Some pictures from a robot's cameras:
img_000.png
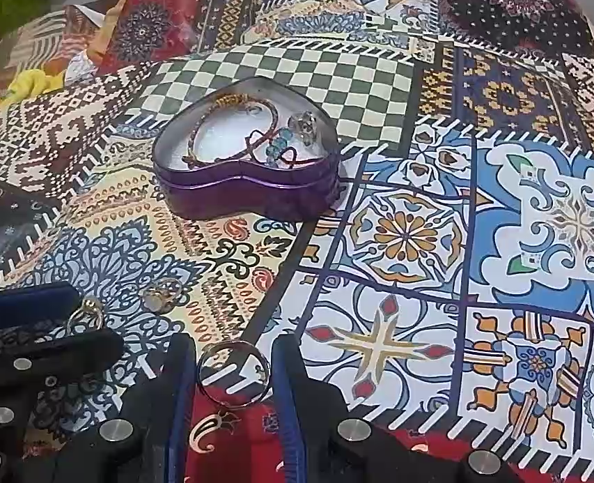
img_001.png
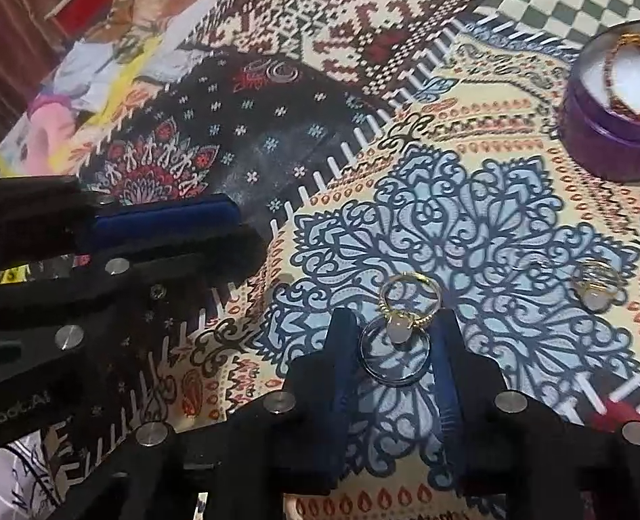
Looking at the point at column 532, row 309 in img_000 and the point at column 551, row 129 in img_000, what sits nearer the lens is the point at column 532, row 309 in img_000.
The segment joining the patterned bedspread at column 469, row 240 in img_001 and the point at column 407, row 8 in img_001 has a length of 18.1 centimeters.
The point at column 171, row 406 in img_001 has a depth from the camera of 14.5 centimeters.
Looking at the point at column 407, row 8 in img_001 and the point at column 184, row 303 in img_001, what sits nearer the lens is the point at column 184, row 303 in img_001.
